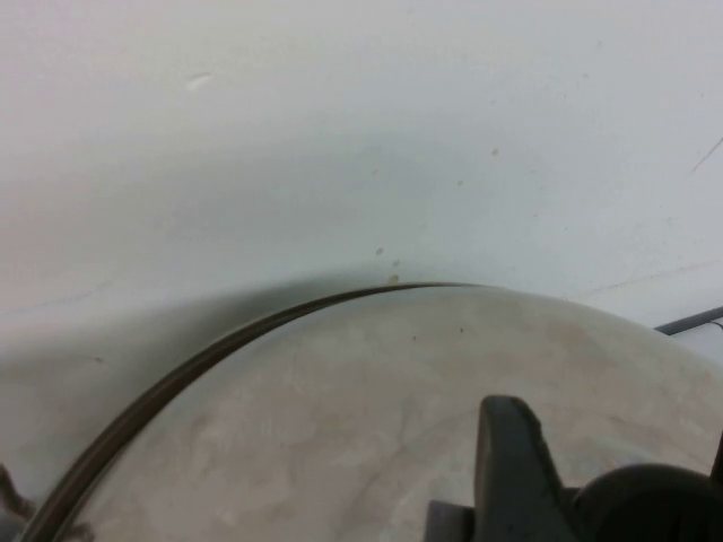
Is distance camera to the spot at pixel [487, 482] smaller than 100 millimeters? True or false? true
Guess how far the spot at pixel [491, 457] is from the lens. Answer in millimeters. Close to 91 millimeters.
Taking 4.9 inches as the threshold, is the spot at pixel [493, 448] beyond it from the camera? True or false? false
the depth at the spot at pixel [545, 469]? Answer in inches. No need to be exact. Approximately 3 inches.
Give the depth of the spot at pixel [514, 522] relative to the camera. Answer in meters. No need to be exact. 0.08 meters.
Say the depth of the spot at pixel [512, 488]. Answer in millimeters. The spot at pixel [512, 488] sits about 83 millimeters away.
